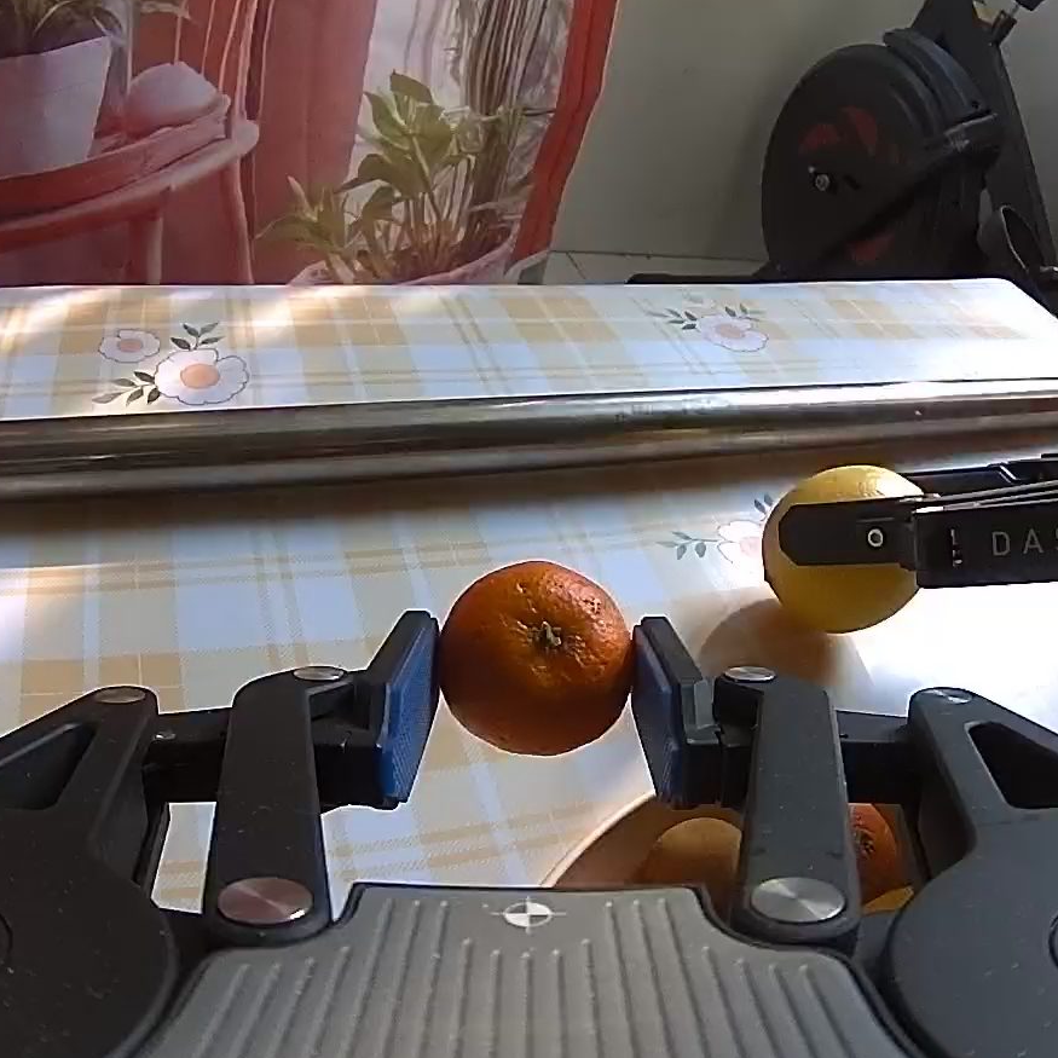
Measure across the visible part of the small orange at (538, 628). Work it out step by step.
Physical span: about 3.1 cm
Endpoints: (529, 754), (543, 560)
Span in pixels = sqrt((543 - 529)^2 + (754 - 560)^2) = 195 px
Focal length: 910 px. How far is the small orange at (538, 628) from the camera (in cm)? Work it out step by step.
Depth = focal length * physical span / span in pixels = 910 * 3.1 / 195 = 14.5 cm
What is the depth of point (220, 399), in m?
0.338
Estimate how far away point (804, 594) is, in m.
0.272
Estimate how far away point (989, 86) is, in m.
1.028
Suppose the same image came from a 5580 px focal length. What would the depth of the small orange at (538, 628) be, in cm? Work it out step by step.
Depth = focal length * physical span / span in pixels = 5580 * 3.1 / 195 = 88.7 cm
